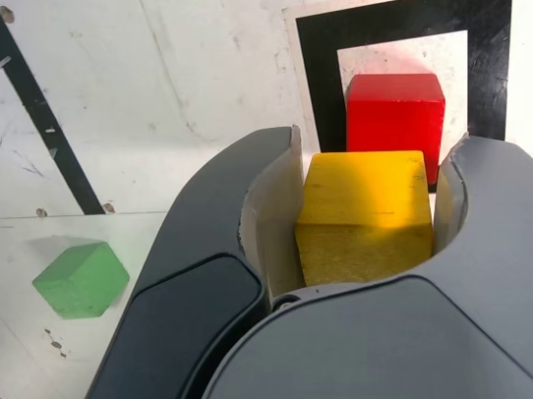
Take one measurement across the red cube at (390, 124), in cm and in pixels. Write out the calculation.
True size ≈ 4.0 cm
Edge pixels: (347, 119), (442, 130)
Size in pixels = √((442 − 347)² + (130 − 119)²) = 96 px
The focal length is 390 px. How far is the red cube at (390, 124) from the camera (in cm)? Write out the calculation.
Depth = focal length × true size / size in pixels = 390 × 4.0 / 96 = 16.2 cm
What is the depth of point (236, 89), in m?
0.214
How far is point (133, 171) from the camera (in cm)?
25.9
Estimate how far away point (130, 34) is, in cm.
21.1
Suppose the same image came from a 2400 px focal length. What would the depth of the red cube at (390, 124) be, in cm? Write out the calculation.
Depth = focal length × true size / size in pixels = 2400 × 4.0 / 96 = 100.0 cm
